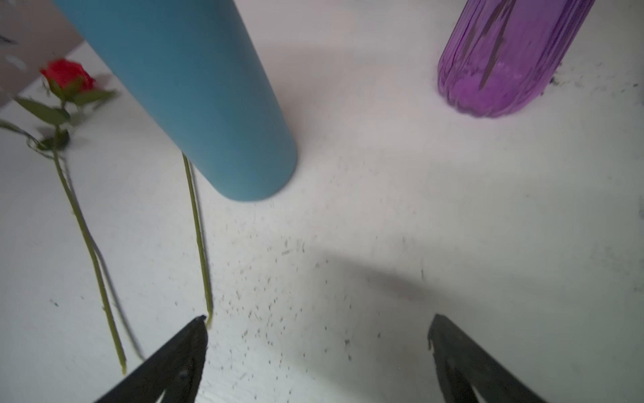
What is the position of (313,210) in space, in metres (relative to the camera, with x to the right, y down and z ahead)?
(-0.007, 0.011, 0.232)

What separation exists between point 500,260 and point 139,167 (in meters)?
0.41

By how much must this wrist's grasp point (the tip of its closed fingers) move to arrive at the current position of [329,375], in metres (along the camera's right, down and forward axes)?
(0.008, 0.074, 0.074)

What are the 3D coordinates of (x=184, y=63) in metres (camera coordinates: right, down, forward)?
(-0.076, -0.070, 0.125)

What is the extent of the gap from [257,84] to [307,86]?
0.17m

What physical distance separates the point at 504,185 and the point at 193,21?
272mm

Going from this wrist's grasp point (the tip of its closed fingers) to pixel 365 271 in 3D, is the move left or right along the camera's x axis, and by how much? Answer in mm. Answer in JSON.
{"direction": "right", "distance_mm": 40}

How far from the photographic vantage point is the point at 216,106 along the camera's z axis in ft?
0.49

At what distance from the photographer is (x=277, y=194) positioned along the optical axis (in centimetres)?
24.7

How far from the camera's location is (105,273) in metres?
0.23

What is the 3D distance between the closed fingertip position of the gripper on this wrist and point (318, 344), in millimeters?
102

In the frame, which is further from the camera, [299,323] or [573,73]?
[573,73]

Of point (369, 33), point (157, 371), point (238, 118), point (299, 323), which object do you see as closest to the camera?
point (157, 371)

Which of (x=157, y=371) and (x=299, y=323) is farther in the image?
(x=299, y=323)

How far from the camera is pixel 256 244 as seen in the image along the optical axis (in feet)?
0.73

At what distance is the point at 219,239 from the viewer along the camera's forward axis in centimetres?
23.1

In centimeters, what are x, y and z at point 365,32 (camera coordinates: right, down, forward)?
(7.1, -24.8, 36.2)

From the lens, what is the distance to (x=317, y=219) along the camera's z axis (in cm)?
22.7

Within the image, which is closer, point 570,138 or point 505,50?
point 505,50

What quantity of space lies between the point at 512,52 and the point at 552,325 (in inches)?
8.27

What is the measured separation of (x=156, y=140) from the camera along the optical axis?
31.2 cm

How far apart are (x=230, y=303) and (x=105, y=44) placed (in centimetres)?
18.5

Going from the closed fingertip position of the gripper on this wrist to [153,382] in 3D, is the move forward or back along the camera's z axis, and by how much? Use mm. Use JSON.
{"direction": "back", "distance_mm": 30}

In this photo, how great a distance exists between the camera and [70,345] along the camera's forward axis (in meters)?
0.20

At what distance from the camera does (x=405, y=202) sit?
0.22 meters

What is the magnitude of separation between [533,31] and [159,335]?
1.300 ft

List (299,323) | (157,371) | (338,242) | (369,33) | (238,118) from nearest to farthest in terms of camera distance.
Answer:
(157,371) → (238,118) → (299,323) → (338,242) → (369,33)
